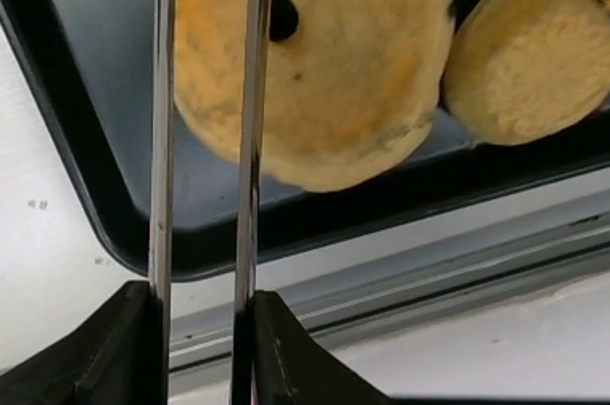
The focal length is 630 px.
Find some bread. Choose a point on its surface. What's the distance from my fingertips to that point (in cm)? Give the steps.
Where the fingertips would meet: at (199, 298), depth ≈ 14.9 cm
Bread: at (535, 61), depth ≈ 23.6 cm
Ahead = object depth − fingertip depth = 23.6 − 14.9 = 8.7 cm
Right of the fingertips ≈ 12.3 cm
Down from the fingertips ≈ -7.9 cm
Distance = √(ahead² + right² + down²) = √(8.7² + 12.3² + (-7.9)²) = 17.0 cm
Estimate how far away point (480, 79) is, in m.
0.242
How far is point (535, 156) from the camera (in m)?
0.280
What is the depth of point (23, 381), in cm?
8.7
